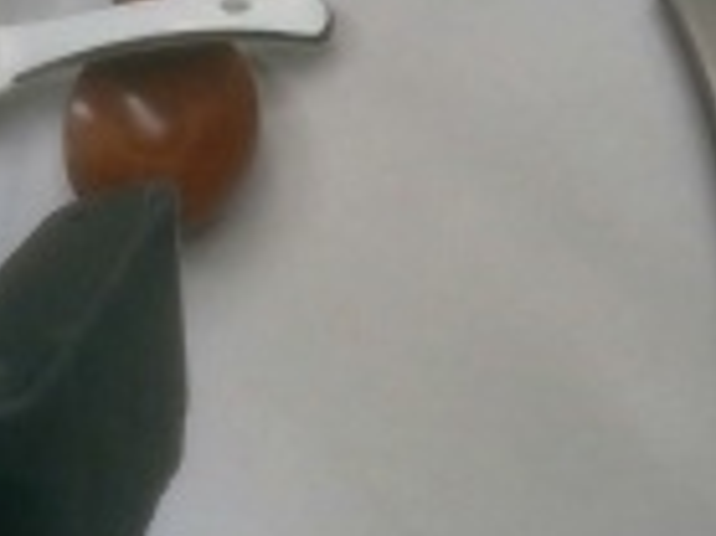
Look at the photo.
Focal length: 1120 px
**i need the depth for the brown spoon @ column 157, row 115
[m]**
Estimated at 0.228 m.

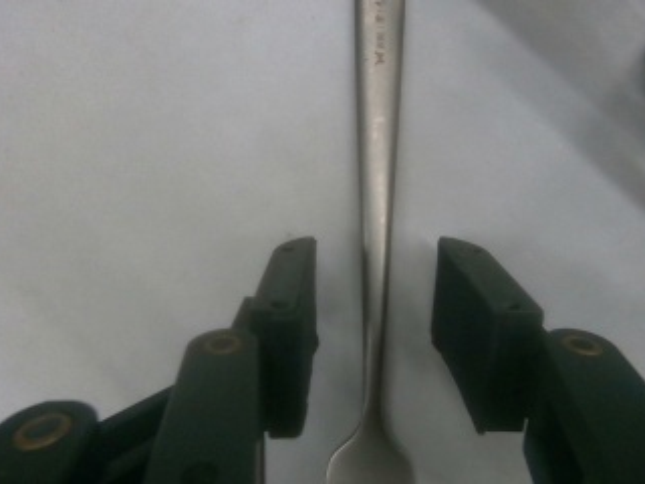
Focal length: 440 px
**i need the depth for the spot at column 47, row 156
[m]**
Estimated at 0.126 m.

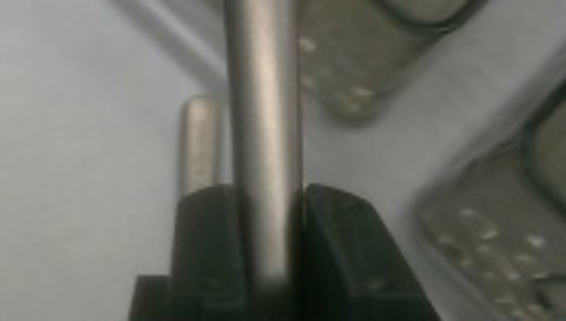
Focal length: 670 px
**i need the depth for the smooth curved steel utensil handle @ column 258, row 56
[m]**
Estimated at 0.088 m.

